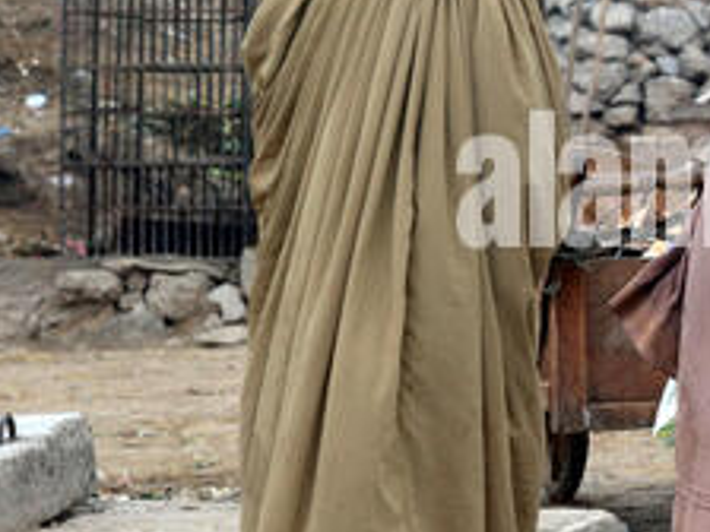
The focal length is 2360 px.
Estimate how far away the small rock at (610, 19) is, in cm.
1809.4
